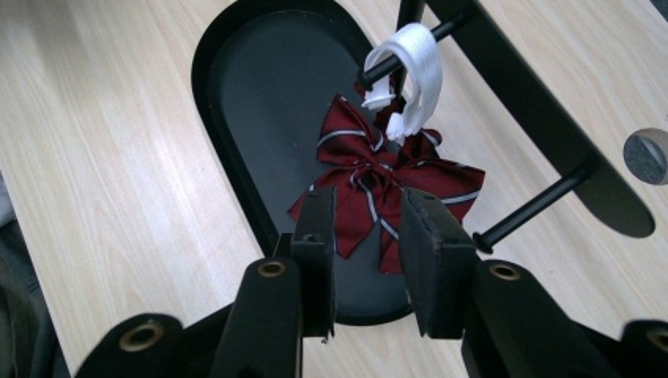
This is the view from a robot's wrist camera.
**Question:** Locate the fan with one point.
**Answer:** not visible

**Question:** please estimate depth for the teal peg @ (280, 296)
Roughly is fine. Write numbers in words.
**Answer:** teal peg not found

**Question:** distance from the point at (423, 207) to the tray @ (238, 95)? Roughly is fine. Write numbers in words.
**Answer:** two hundred sixty-eight millimetres

